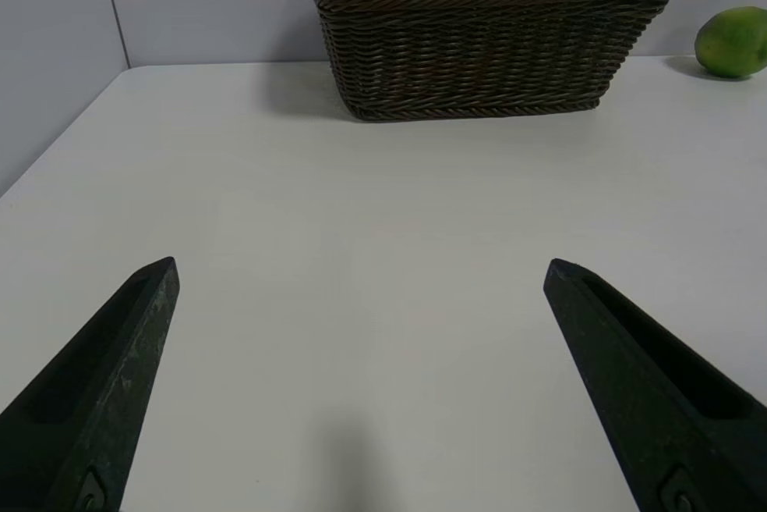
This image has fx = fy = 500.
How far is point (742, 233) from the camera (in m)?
0.313
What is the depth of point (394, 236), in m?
0.321
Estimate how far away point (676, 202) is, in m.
0.342
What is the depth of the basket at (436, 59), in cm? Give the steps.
Real size ~ 25.0 cm
Opposite edges: (330, 60), (623, 60)
Apparent size = 623 - 330 = 293 px
Depth = focal length * real size / apparent size = 500 * 25.0 / 293 = 42.7 cm
